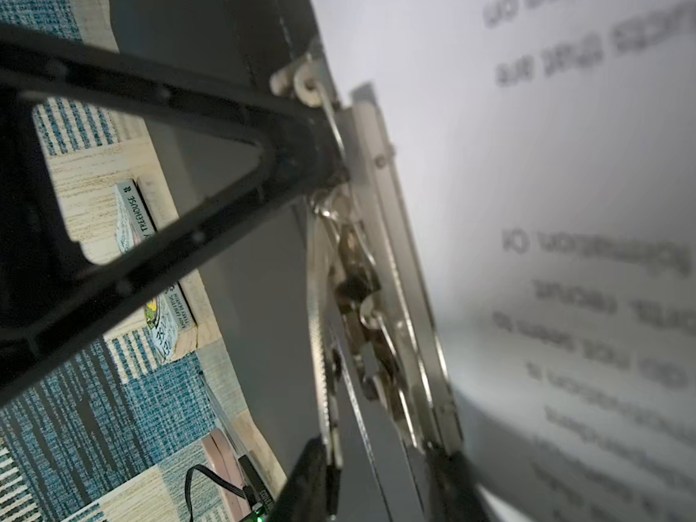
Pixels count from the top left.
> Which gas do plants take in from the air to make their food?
Carbon dioxide
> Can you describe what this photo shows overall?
A shiny metal file mechanism is seen close up, next to a white page of blurry printed text and a dark grey surface. A black frame-like part with a cut-out reaches in from the left. Behind it is a blue and cream patterned surface with a few items on it.
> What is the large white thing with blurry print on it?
A sheet of paper
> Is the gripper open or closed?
Hard to tell from this view
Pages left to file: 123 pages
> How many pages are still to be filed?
123 pages
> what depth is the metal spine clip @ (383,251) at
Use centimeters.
8.7 centimeters.
